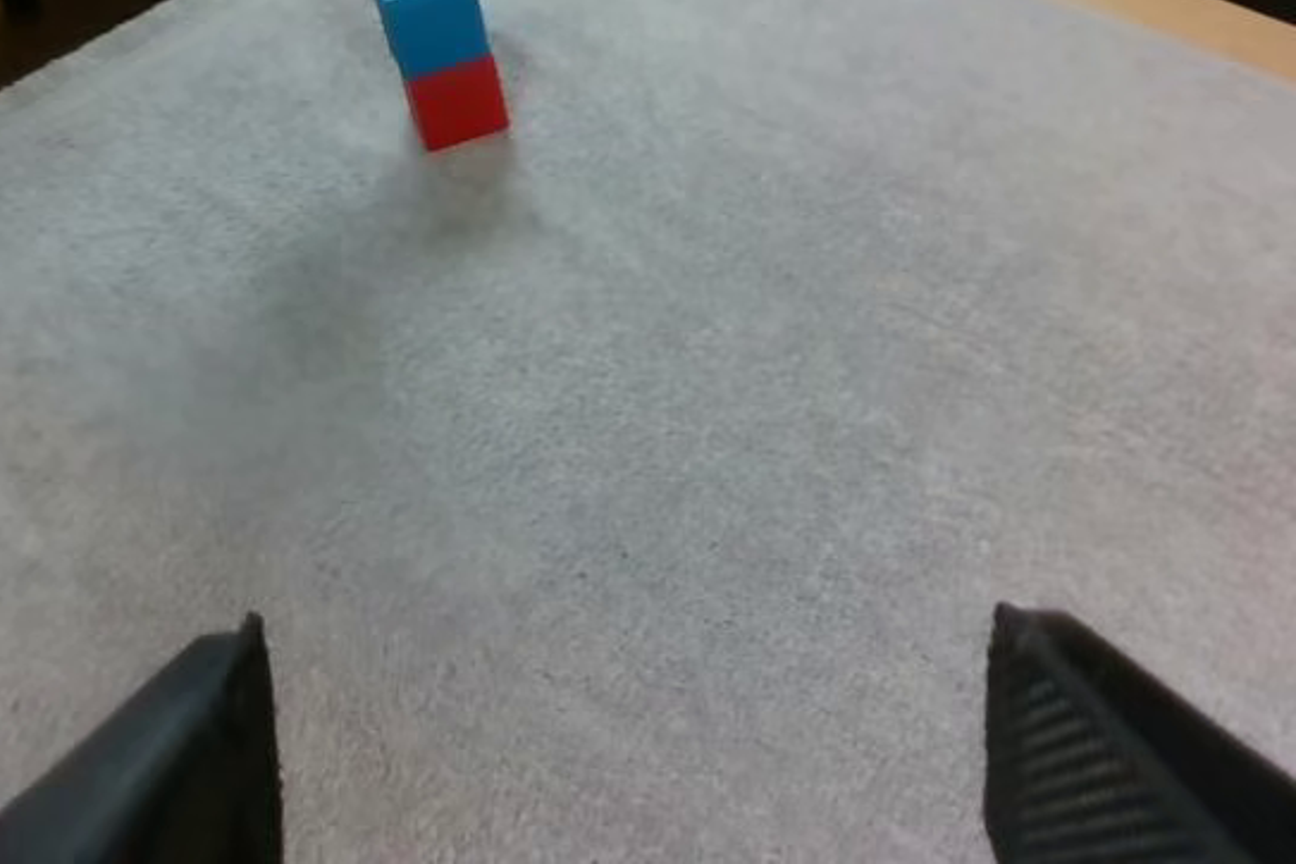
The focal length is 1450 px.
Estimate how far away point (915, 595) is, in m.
0.459
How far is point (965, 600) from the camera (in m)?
0.456
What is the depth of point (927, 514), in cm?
47.9
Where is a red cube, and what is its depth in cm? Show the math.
Location: (454, 101)
Endpoints: (416, 117), (500, 90)
Span in the image = √((500 − 416)² + (117 − 90)²) = 88 px
Actual span ≈ 3.8 cm
Depth = focal length × actual span ÷ span in the image = 1450 × 3.8 ÷ 88 = 62.6 cm
